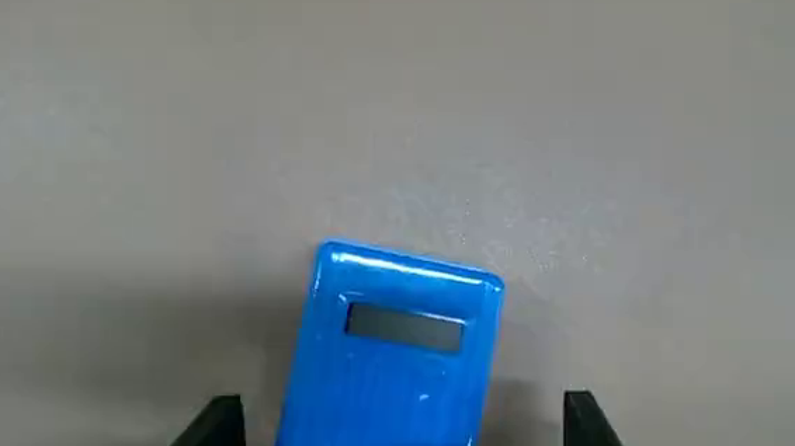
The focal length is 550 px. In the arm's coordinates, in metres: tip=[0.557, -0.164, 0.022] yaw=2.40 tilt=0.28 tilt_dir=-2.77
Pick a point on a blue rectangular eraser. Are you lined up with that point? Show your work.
Blue rectangular eraser: at (389, 401)
Spot straight below the gripper: (408, 397)
Gap right in the image: about -0.006 m
Gap up in the image: about 0.002 m
Image right, in the arm's axes = (cos(yaw), sin(yaw)) = (cos(2.40), sin(2.40)) = (-0.737, 0.675)
Image up, in the arm's axes = (-sin(yaw), cos(yaw)) = (-0.675, -0.737)
Move = gap right * image right + gap up * image up = -0.006 * (-0.737, 0.675) + 0.002 * (-0.675, -0.737) = (0.003, -0.006) m
Target = tip + move = (0.557, -0.164) + (0.003, -0.006) = (0.560, -0.170) m
Distance to move = sqrt(0.003^2 + (-0.006)^2) = 0.007 m
Lined up (within 0.02 m)? 0.007 < 0.02, so yes
